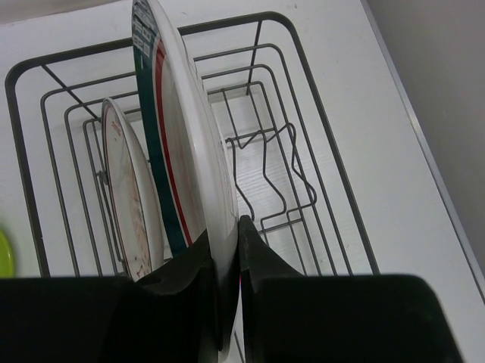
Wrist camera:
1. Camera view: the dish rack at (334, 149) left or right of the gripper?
right
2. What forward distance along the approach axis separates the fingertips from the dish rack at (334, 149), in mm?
112 mm
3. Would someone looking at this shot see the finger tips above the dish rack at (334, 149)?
no
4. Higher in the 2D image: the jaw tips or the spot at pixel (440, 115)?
the spot at pixel (440, 115)
